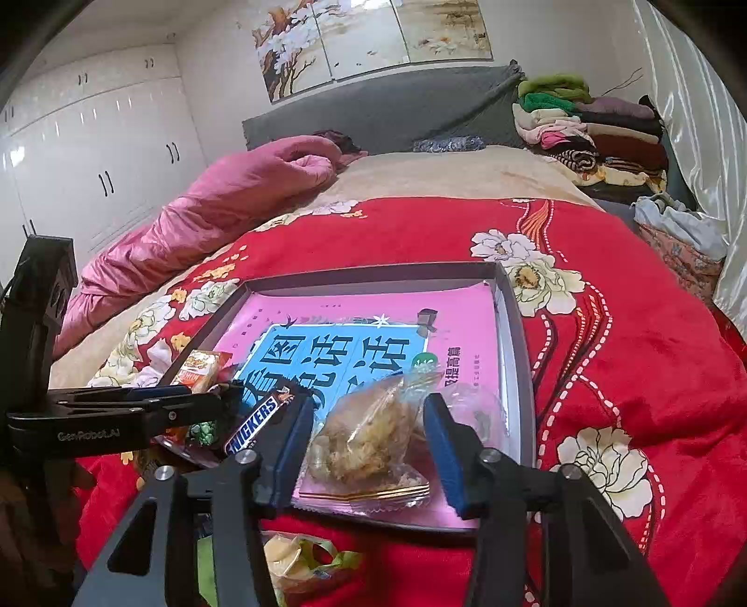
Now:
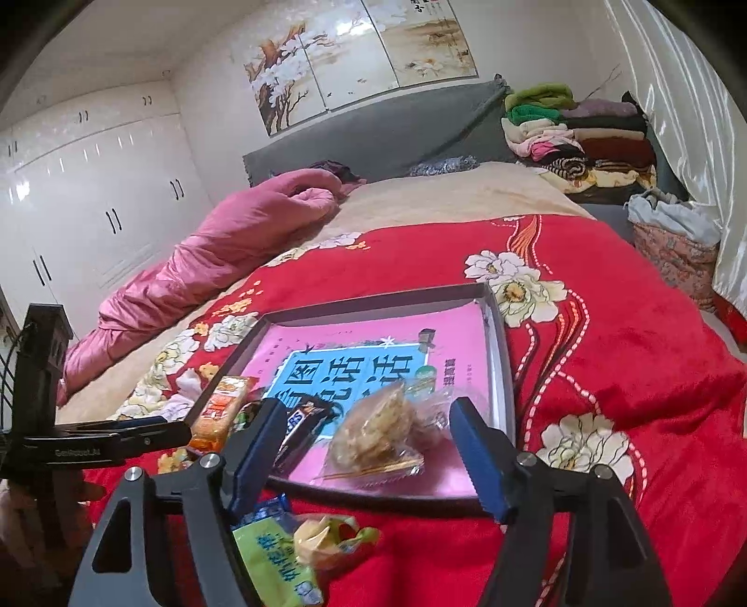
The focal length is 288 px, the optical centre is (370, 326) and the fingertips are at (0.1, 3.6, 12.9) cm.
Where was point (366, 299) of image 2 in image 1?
[360, 269]
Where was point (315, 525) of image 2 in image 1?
[286, 543]
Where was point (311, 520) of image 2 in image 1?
[280, 537]
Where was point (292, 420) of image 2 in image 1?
[265, 409]
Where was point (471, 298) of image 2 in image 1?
[480, 278]
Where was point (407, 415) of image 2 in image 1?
[407, 422]
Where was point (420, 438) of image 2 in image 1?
[421, 449]
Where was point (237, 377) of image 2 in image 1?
[208, 352]
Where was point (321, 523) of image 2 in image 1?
[293, 543]
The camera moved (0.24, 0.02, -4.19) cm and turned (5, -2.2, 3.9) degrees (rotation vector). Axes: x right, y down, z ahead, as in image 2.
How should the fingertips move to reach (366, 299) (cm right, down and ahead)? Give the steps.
Match in image 1: (360, 269)
Lens distortion: small
With the camera's turn undone = (360, 269) rotated by (-5, 2.2, -3.9) degrees = (368, 295)
Parallax in y = 295 - 299 = -4 px, too small to triangulate
Depth ~ 34.2 cm
Right of the camera = (x - centre x) * depth / focal length = (366 - 370) * 34.2 / 288 = -0.5 cm
Down from the camera = (y - centre y) * depth / focal length = (299 - 326) * 34.2 / 288 = -3.2 cm
Offset = (right, down, depth) - fingertips = (-0.5, -3.2, 34.2) - (0.1, 3.6, 12.9) = (-0.6, -6.8, 21.3) cm
Would the fingertips close on that exact spot? no
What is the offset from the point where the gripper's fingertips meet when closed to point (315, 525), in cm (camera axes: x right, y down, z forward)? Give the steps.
Match in image 1: (286, 543)
Lens distortion: too large to triangulate
Depth ~ 14.2 cm
Right of the camera ~ -3.3 cm
Down from the camera ~ 12.0 cm
Offset = (right, down, depth) - fingertips = (-3.3, 12.0, 14.2) - (0.1, 3.6, 12.9) = (-3.4, 8.4, 1.3) cm
Would the fingertips close on that exact spot? no
